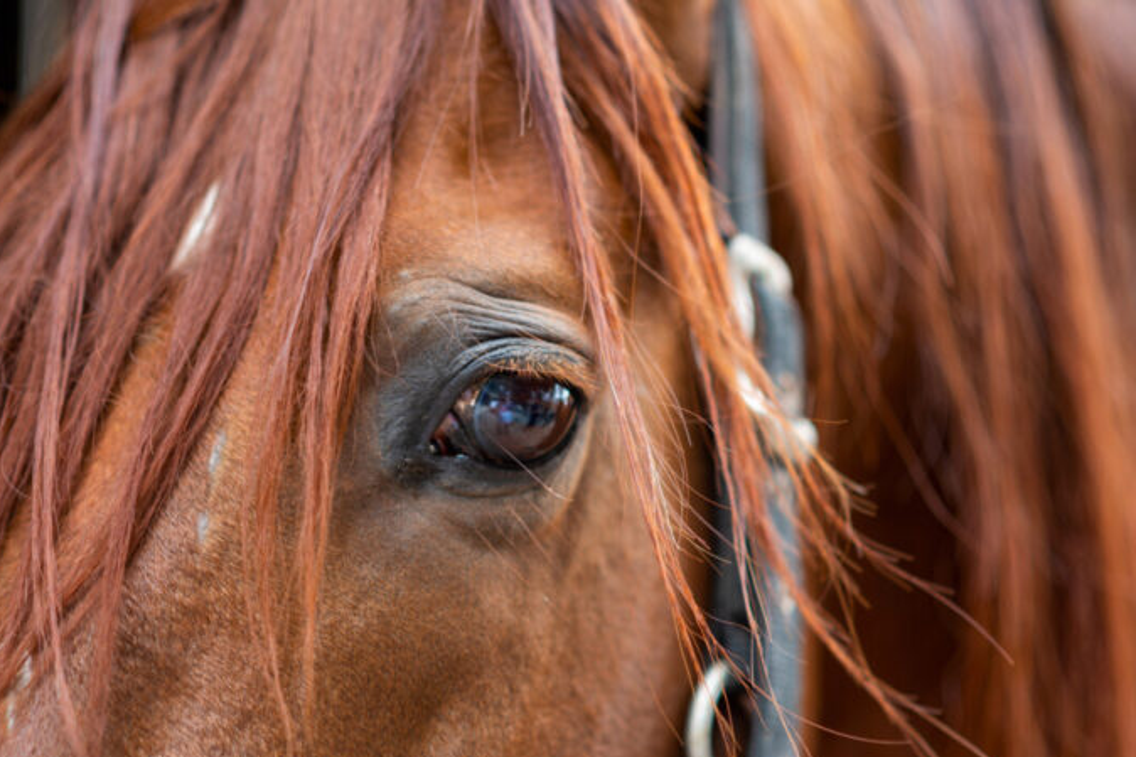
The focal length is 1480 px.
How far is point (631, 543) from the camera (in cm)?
38.4
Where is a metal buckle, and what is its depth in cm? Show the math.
Position in the image: (781, 287)
Opposite edges: (744, 233), (791, 457)
Size in pixels = √((791 - 744)² + (457 - 233)²) = 229 px
Actual size ≈ 6.3 cm
Depth = focal length · actual size / size in pixels = 1480 · 6.3 / 229 = 40.7 cm
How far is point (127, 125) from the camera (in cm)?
38.1
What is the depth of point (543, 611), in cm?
36.3
